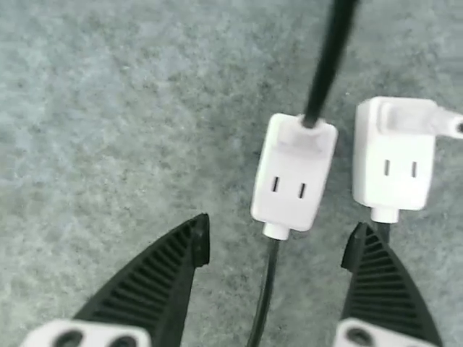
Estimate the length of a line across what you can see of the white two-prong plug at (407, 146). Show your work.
Physical size ≈ 4.9 cm
Endpoints: (404, 209), (410, 98)
Size in the image = √((410 − 404)² + (209 − 98)²) = 111 px
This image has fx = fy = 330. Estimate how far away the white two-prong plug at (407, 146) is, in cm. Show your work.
Depth = focal length × physical size / size in the image = 330 × 4.9 / 111 = 14.6 cm
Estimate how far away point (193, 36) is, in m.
0.162
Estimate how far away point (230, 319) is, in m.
0.168
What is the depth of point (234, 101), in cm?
16.3
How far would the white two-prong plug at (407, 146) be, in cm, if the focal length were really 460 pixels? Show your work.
Depth = focal length × physical size / size in the image = 460 × 4.9 / 111 = 20.3 cm
